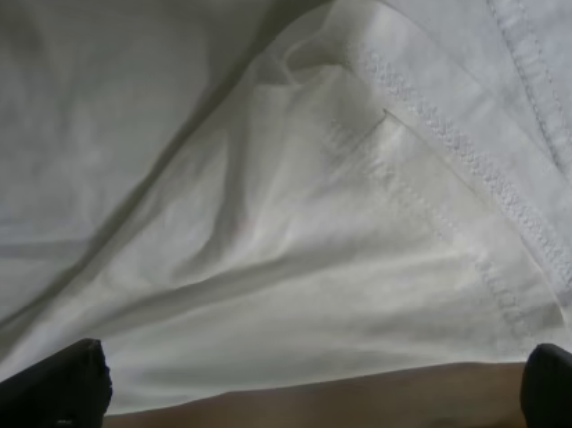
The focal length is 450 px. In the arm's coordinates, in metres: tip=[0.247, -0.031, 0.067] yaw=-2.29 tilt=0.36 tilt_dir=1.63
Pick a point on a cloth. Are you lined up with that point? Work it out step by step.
Cloth: at (380, 223)
Going straight down, the gripper lands at: (374, 168)
Error right in the picture ≈ 0.004 m
Error up in the picture ≈ -0.024 m
Picture right, in the arm's axes = (cos(yaw), sin(yaw)) = (cos(-2.29), sin(-2.29)) = (-0.659, -0.752)
Picture up, in the arm's axes = (-sin(yaw), cos(yaw)) = (0.752, -0.659)
Move = error right × picture right + error up × picture up = 0.004 × (-0.659, -0.752) + (-0.024) × (0.752, -0.659) = (-0.021, 0.013) m
Goal = tip + move = (0.247, -0.031) + (-0.021, 0.013) = (0.226, -0.018) m
Distance to move = √((-0.021)² + 0.013²) = 0.025 m
Lined up (within 0.02 m)? 0.025 ≥ 0.02, so no
